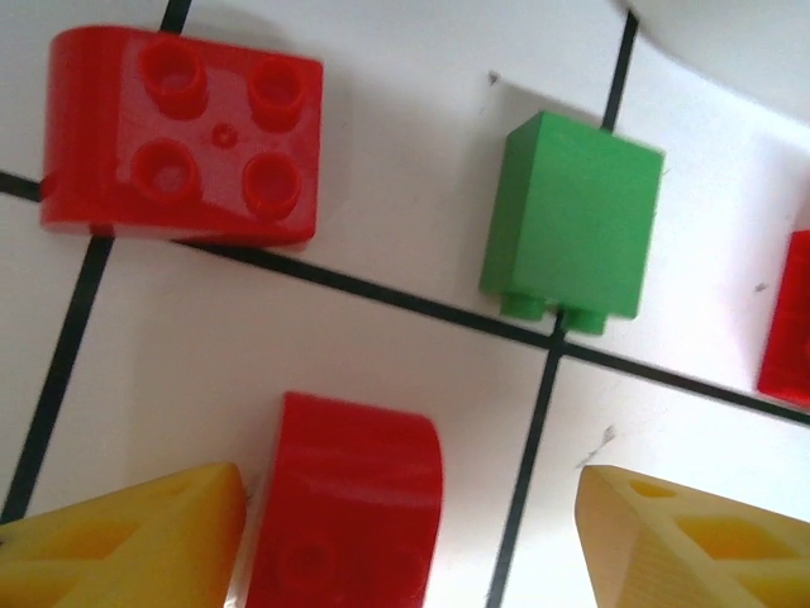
**Question:** If a laser pointer held at the red four-stud brick at x=185, y=133 put its dot on the red curved brick at x=342, y=506, in which direction across the image was it shining, left or right?
**Answer:** right

**Question:** If the red four-stud brick at x=185, y=133 were knocked directly away from the green brick at x=576, y=222, would it slide toward the right or left edge of the picture?
**Answer:** left

**Question:** Which edge should a side-to-side scan start from, left or right, if the red curved brick at x=342, y=506 is meant to come after the green brick at x=576, y=222?
**Answer:** right

